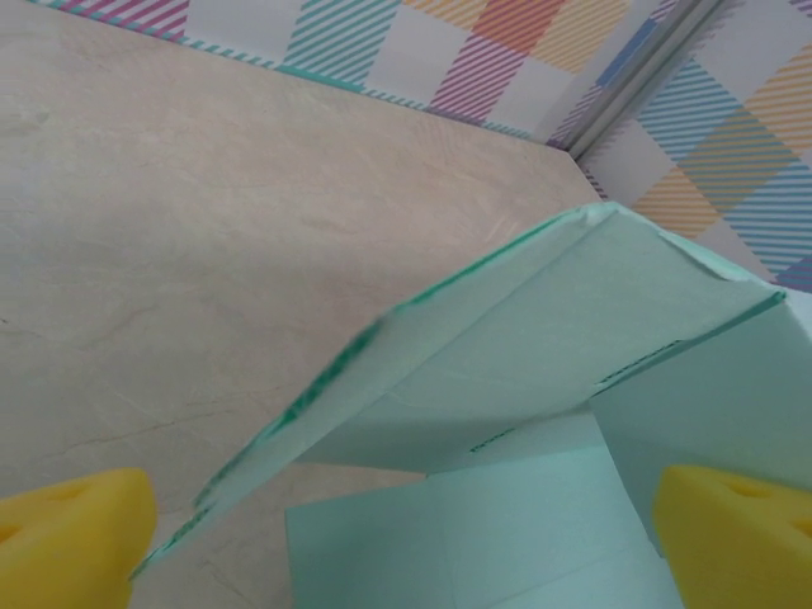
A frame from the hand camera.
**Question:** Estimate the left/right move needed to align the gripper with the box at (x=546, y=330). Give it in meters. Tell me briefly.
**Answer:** It comes to 0.023 m to the right.

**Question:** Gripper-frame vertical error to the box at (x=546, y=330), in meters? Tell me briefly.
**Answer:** Moving 0.033 m up aligns it.

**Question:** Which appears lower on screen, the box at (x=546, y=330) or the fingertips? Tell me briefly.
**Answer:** In the image, the fingertips appear lower than the box at (x=546, y=330).

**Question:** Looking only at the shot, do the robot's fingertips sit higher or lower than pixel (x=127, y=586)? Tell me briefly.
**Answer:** In the shot, the robot's fingertips appear higher than pixel (x=127, y=586).

